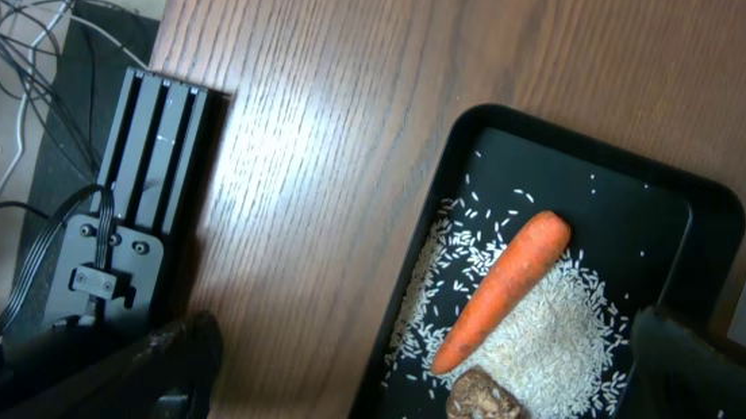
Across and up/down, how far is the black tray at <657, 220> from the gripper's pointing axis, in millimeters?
158 mm right and 86 mm down
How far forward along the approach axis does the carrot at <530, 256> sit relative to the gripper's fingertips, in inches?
6.1 in
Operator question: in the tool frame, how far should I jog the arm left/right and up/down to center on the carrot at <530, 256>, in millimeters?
65 mm right and 95 mm down
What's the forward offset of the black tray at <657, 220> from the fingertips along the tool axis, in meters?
0.184 m
